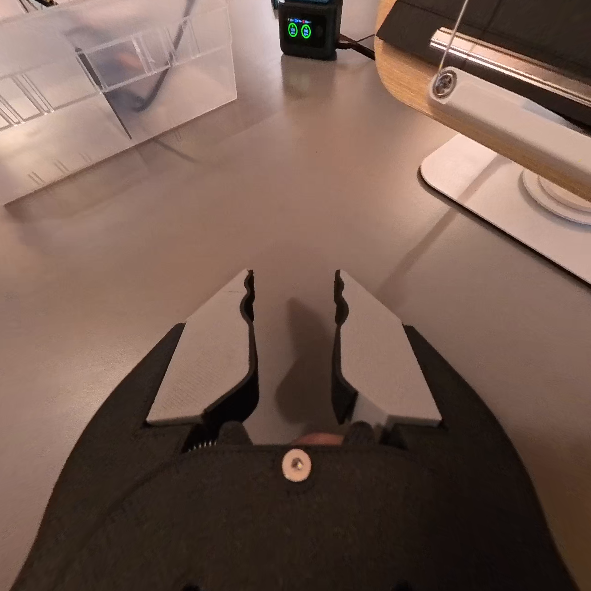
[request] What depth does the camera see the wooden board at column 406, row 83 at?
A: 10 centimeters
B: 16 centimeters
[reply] B
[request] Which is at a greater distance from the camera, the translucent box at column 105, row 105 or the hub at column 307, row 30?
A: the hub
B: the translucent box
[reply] A
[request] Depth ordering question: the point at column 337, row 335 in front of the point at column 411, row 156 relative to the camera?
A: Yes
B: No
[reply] A
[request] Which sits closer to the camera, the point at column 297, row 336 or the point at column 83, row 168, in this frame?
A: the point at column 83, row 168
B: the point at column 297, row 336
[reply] B
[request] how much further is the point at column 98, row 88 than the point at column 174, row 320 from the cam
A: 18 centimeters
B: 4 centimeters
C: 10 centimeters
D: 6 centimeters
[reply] B
